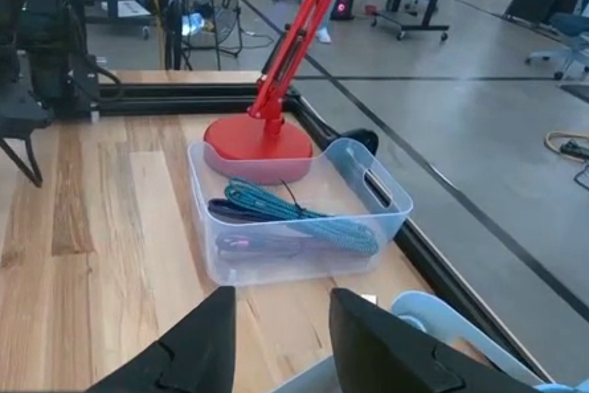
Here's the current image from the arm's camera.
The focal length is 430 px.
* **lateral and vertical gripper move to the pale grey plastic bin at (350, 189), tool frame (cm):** right: 10.9, down: 7.2
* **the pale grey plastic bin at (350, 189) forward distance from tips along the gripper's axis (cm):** 37.5
